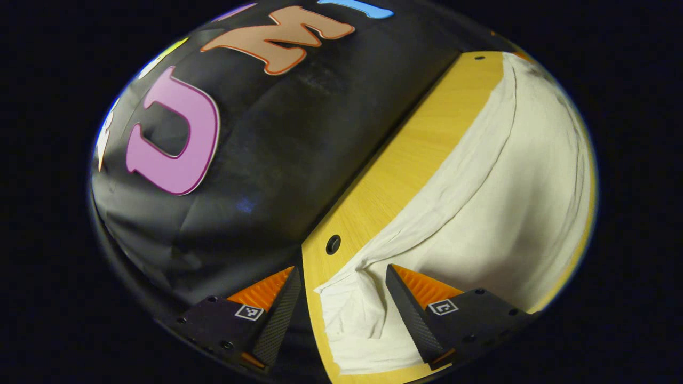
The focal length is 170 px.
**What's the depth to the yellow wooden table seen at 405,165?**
Approximately 12.8 in.

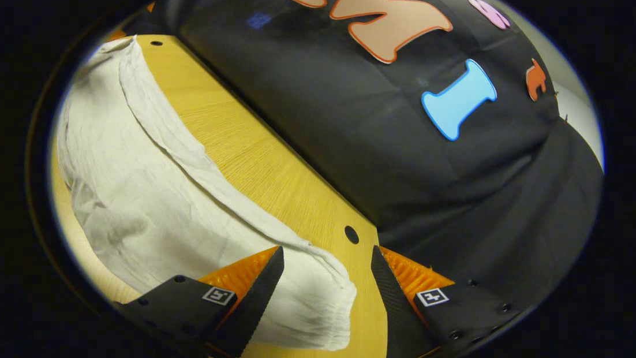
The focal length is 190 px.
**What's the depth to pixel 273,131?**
Approximately 19.1 in.

